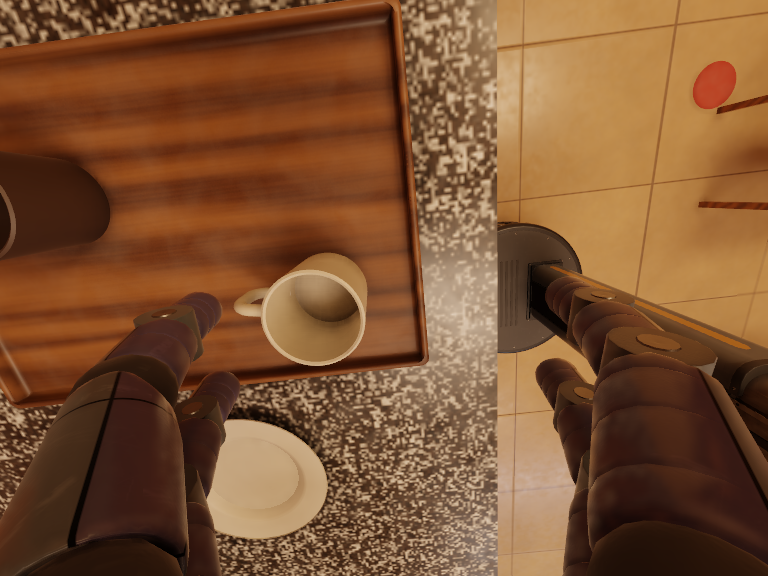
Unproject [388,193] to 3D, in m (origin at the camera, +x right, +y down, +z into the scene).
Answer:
(0.005, -0.099, 0.312)

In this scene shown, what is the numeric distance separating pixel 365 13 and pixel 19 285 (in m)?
0.470

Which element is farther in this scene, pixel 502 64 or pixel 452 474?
pixel 502 64

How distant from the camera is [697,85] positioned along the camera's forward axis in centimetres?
127.2

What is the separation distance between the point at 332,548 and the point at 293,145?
59.8 cm

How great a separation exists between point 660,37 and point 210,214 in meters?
1.869

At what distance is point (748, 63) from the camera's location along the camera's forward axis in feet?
4.114

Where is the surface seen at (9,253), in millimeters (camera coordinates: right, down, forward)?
(-303, -28, 240)

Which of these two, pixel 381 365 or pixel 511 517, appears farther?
pixel 511 517

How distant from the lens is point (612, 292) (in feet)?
0.380

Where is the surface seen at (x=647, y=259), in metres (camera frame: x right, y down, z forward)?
(1.337, -0.145, 1.504)

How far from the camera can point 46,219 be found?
25.1 cm

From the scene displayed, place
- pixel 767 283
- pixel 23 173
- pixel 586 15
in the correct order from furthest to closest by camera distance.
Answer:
pixel 767 283 > pixel 586 15 > pixel 23 173

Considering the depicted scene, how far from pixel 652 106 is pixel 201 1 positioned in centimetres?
177.4

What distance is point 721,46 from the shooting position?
1.235m

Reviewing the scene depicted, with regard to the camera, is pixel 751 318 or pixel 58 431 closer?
pixel 58 431

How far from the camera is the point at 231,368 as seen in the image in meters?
0.373

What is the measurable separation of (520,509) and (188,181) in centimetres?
261.4

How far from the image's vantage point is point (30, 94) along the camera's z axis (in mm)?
282

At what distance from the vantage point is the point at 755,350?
21.53 inches

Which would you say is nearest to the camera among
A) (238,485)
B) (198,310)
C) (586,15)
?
(198,310)

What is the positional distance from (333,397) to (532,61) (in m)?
1.548

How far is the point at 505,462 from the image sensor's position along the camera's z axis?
1894 millimetres
